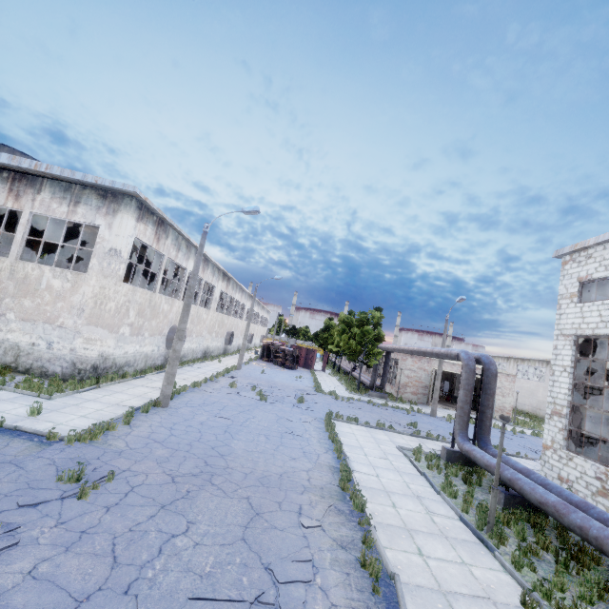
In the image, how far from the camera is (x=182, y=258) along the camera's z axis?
2308 centimetres

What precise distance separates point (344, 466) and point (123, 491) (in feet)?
21.5

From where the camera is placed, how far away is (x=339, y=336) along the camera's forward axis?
4562 centimetres

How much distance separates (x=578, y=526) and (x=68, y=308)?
2089cm

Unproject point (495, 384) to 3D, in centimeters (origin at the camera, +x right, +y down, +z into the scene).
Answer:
(887, 374, 1416)

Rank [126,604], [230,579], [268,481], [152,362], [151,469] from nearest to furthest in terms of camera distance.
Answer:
[126,604] → [230,579] → [151,469] → [268,481] → [152,362]

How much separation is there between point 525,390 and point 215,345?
4424cm

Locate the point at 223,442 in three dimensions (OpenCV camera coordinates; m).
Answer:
(-3.01, 5.13, 11.27)

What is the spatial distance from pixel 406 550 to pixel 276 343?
3719cm

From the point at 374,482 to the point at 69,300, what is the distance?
1624cm

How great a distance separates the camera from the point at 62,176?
15.5 meters

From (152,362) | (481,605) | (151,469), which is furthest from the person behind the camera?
(152,362)

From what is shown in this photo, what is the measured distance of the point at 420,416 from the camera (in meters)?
25.1

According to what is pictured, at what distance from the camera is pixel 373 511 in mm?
8531

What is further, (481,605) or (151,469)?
(151,469)

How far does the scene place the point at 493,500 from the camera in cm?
848

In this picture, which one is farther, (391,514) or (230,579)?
(391,514)

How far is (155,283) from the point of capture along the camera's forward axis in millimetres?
20188

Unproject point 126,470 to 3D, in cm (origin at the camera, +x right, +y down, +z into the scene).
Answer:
(-474, 441, 809)

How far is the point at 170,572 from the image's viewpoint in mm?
5199

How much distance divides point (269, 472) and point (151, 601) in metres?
5.29

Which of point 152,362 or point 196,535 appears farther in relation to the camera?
point 152,362

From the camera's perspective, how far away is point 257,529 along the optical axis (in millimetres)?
6766
